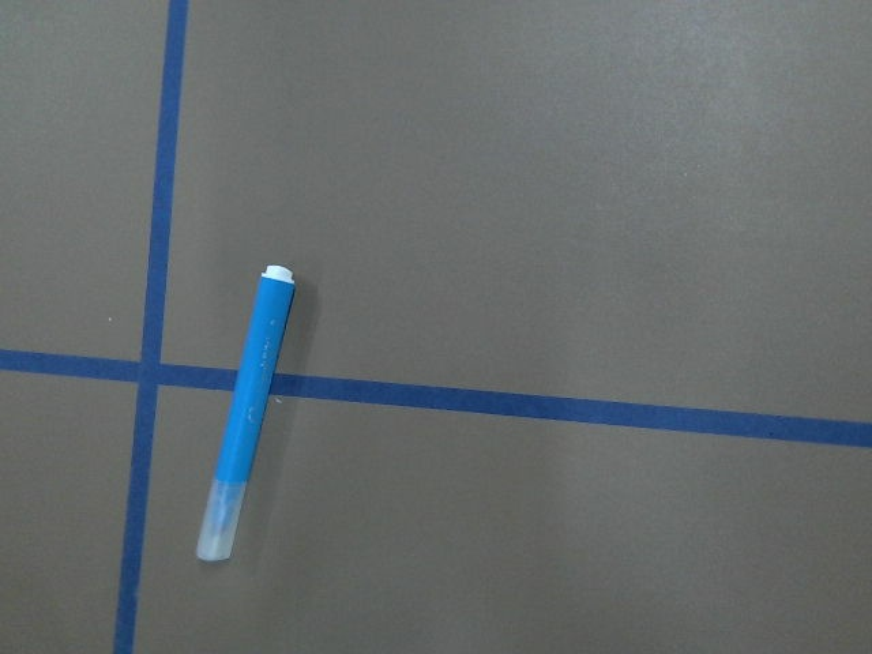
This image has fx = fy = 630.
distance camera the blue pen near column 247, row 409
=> 27.9 cm from the camera.
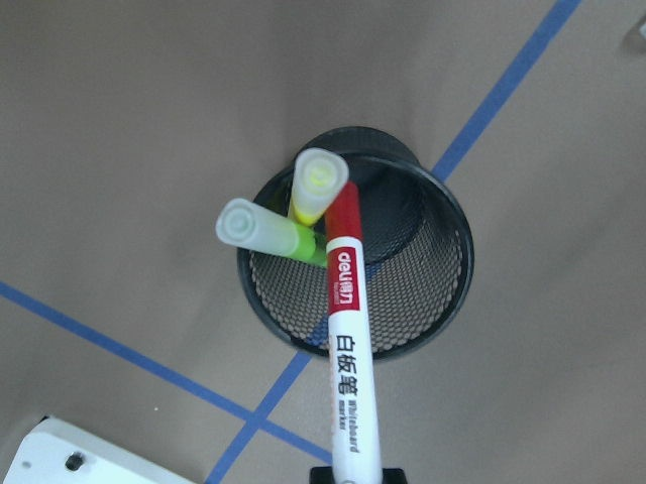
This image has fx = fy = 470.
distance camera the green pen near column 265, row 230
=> 15.7 cm from the camera.
